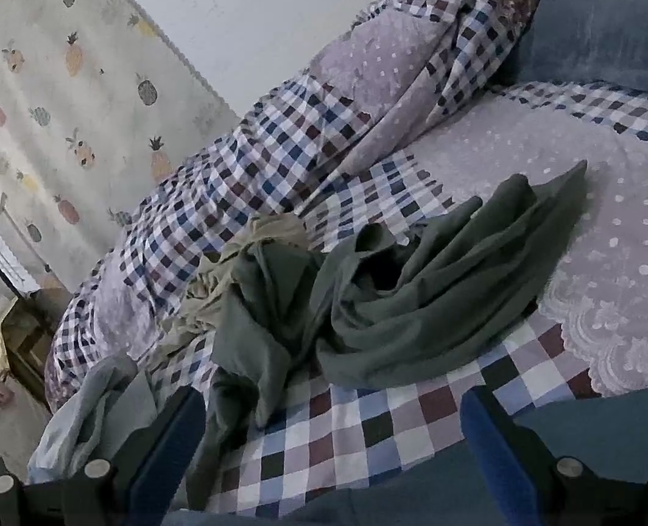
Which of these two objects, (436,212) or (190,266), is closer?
(436,212)

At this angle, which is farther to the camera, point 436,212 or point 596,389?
point 436,212

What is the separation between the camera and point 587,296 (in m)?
0.230

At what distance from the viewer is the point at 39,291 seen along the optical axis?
54.58 inches

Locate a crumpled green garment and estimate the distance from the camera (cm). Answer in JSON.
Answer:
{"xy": [433, 292], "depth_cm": 24.7}

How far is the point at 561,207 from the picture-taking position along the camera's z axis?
0.271m

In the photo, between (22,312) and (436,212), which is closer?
(436,212)

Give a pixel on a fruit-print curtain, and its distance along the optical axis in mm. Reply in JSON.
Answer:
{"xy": [56, 67], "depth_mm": 1014}

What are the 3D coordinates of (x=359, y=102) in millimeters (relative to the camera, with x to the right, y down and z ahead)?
(66, -311, 675)

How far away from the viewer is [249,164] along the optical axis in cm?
73.6

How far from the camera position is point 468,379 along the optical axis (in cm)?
25.0

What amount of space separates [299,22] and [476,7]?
24.67 inches

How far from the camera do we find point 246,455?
1.016ft

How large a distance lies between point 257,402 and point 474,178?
381mm

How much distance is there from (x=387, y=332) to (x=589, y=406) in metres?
0.149

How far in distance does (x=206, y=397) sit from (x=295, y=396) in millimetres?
176

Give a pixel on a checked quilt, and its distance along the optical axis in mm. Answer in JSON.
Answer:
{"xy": [312, 151], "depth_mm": 684}

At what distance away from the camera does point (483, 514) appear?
15.0cm

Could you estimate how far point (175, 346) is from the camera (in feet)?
2.090

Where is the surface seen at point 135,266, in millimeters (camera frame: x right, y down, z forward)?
(-447, 4, 810)
